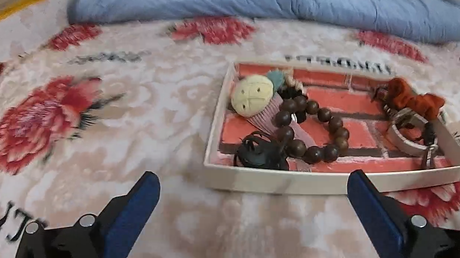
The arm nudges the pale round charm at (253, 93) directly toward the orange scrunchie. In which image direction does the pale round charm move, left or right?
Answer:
Right.
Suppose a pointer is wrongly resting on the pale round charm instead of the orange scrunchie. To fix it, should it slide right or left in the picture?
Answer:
Right.
